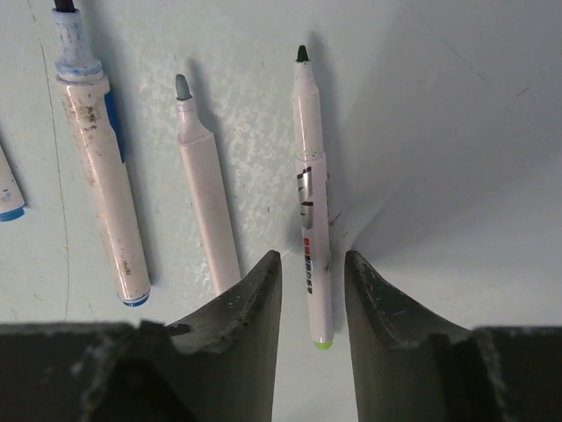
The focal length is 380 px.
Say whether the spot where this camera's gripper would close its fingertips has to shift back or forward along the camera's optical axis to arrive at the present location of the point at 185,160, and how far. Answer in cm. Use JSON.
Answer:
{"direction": "back", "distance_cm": 2.1}

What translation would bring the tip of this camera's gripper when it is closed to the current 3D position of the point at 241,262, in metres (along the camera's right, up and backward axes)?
(-0.029, -0.004, -0.018)

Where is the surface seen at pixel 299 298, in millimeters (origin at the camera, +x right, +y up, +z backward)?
(9, -40, -171)

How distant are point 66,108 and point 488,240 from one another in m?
0.147

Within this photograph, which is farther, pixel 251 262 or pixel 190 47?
pixel 251 262

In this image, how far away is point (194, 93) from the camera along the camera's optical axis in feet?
0.410

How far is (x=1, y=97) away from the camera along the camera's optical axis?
0.152 metres

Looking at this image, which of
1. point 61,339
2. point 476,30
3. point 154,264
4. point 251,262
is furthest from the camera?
point 154,264

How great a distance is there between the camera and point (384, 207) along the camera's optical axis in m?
0.129

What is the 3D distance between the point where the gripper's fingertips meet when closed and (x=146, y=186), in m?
0.072

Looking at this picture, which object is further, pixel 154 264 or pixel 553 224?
pixel 154 264

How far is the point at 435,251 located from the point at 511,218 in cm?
2.8

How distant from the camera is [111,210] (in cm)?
15.4

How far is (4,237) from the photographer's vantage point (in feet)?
0.700

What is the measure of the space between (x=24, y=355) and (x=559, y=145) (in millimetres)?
123

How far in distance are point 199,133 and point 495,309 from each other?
5.08 inches

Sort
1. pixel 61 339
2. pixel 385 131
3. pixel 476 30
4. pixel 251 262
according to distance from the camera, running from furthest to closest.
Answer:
pixel 251 262, pixel 385 131, pixel 476 30, pixel 61 339

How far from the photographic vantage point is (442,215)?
124 millimetres

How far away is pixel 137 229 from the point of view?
169mm

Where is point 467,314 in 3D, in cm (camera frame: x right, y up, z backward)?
(7.6, -4.2, -14.7)

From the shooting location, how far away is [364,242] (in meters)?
0.140

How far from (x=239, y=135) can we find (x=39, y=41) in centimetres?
7.3

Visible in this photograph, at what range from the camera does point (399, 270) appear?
0.144 metres

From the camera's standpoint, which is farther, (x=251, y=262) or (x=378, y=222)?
(x=251, y=262)

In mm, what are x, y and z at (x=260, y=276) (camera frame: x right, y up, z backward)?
(-6, -19, -113)

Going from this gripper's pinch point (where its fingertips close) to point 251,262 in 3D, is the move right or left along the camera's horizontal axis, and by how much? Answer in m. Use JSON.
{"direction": "left", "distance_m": 0.025}
